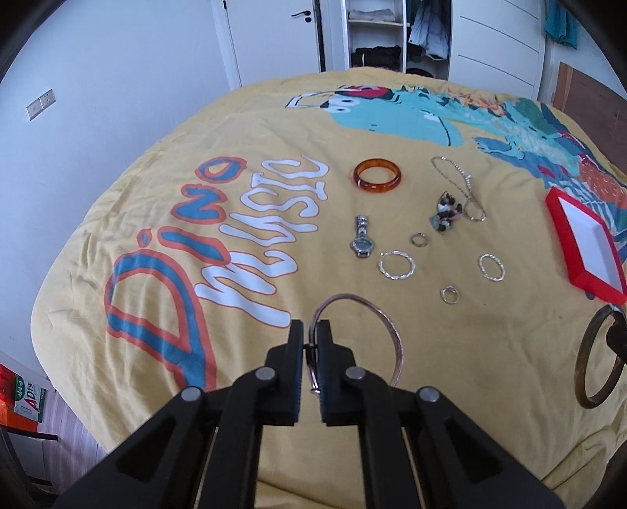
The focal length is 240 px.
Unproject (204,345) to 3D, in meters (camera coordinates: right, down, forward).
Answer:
(-0.097, 0.075, 0.198)

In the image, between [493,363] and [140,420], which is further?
[493,363]

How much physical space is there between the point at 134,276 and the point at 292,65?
2.067 meters

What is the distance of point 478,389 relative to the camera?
155mm

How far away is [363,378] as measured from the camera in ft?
0.243

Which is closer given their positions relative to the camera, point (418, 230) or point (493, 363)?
point (493, 363)

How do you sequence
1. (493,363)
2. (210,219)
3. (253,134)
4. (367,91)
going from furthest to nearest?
(367,91), (253,134), (210,219), (493,363)

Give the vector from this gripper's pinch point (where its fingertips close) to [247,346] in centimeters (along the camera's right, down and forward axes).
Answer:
(-5.4, 3.7, 6.5)

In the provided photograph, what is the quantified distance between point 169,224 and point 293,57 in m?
1.971

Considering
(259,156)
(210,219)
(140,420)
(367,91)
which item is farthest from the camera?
(367,91)

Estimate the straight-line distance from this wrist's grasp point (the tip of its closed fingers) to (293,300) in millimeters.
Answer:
93

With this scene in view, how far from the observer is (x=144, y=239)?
299 mm

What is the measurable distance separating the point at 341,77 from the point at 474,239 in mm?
950

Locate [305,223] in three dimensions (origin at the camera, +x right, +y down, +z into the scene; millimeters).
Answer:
(-6, -48, 285)

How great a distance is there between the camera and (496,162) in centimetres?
35.7

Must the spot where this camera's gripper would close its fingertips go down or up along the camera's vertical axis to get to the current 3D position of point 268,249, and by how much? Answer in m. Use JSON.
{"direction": "up", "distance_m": 0.050}

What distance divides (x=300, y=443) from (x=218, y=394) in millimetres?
126

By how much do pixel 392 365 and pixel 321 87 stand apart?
910 mm

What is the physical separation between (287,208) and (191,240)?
13.0 centimetres

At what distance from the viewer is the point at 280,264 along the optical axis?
24.7cm

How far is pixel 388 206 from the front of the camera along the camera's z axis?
0.302 metres

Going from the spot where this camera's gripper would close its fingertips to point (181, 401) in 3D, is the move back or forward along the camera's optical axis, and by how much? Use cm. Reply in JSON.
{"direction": "back", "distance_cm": 7.4}

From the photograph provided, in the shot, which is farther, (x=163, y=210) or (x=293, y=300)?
(x=163, y=210)

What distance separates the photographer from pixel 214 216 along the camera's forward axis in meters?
0.301

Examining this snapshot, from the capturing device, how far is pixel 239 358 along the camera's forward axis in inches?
7.47

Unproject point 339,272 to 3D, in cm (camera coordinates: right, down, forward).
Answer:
(3.0, 0.9, 24.3)

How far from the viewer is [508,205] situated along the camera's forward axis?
0.939ft
